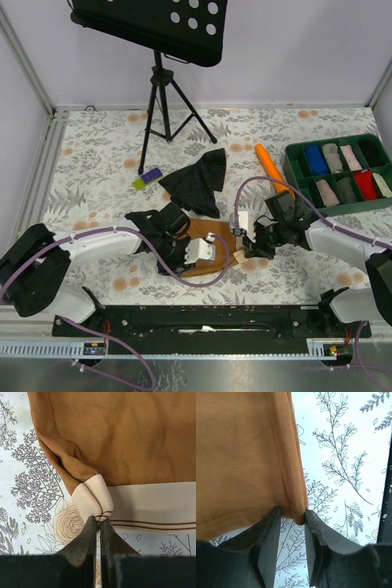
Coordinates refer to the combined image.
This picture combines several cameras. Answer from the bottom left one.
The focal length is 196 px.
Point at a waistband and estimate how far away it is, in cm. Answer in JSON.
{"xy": [177, 506], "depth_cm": 15.9}
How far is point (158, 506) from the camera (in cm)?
16.1
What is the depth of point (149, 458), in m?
0.156
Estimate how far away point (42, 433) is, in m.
0.152
